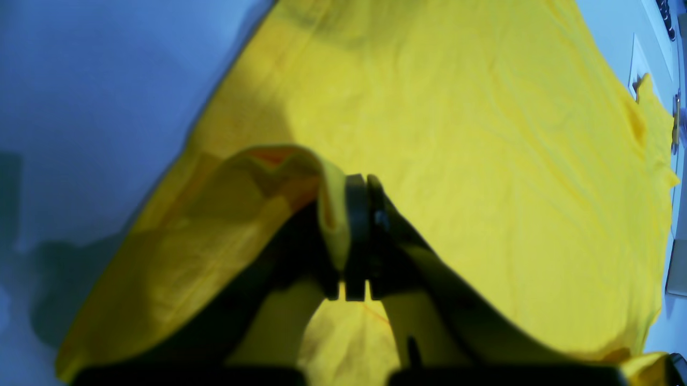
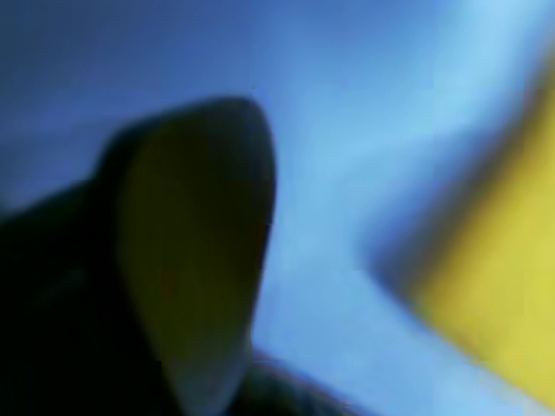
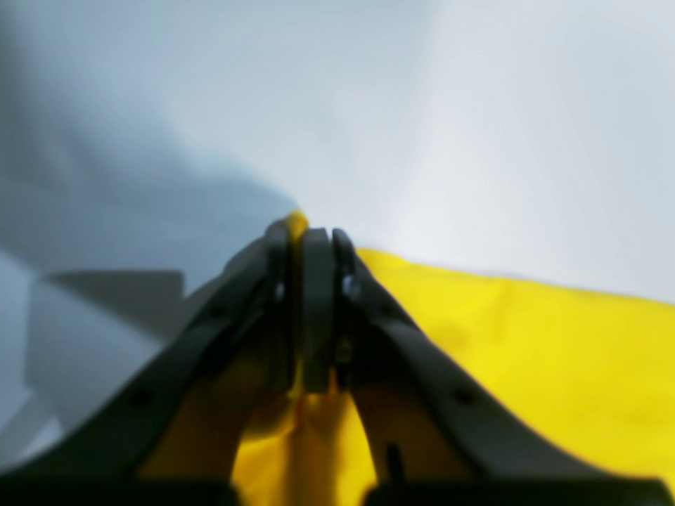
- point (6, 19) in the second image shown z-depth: 16.6 cm.
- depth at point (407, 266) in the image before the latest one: 16.6 cm.
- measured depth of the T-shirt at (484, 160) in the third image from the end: 20.3 cm.
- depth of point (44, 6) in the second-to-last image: 16.6 cm.
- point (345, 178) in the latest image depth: 11.7 cm.
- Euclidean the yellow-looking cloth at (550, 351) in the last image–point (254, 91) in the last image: 12.4 cm.
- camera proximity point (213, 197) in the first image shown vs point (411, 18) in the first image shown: Point (213, 197) in the first image shown.
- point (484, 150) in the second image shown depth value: 16.2 cm.
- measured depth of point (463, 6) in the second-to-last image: 15.9 cm.
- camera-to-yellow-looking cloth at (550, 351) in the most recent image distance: 12.7 cm.
